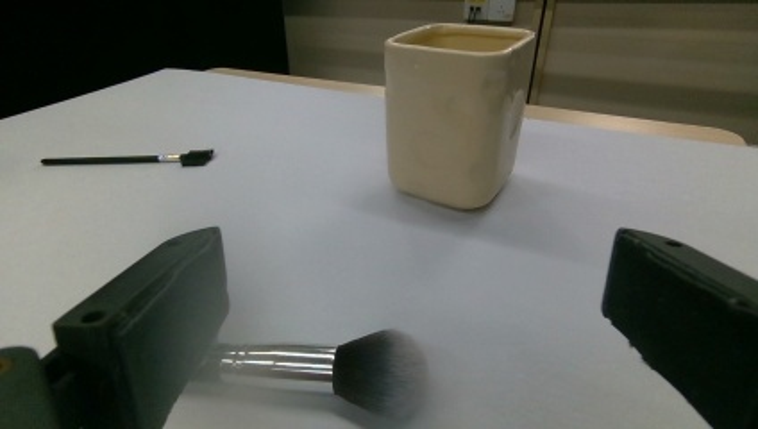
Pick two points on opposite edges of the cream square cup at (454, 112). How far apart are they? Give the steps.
Actual span ~ 13.4 cm
Endpoints: (447, 206), (461, 24)
Span in the image = sqrt((461 - 447)**2 + (206 - 24)**2) = 183 px
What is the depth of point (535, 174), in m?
0.315
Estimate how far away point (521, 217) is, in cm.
26.8
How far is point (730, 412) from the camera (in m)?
0.060
